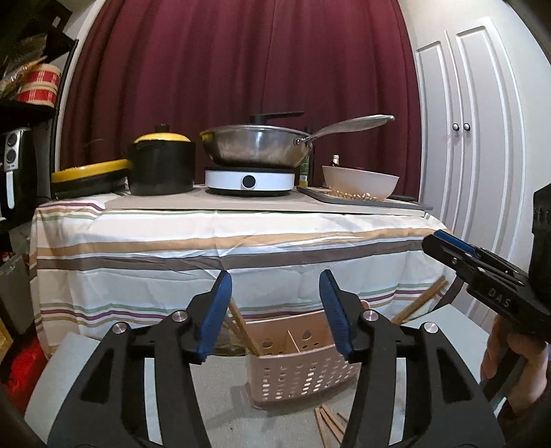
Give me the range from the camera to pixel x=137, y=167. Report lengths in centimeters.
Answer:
47.1 cm.
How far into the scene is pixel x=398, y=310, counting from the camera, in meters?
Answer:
0.503 m.
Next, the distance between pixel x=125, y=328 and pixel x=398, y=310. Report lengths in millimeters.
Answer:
641 mm.
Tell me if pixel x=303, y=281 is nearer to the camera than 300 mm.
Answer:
No.
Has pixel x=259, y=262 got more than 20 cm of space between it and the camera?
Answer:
Yes.
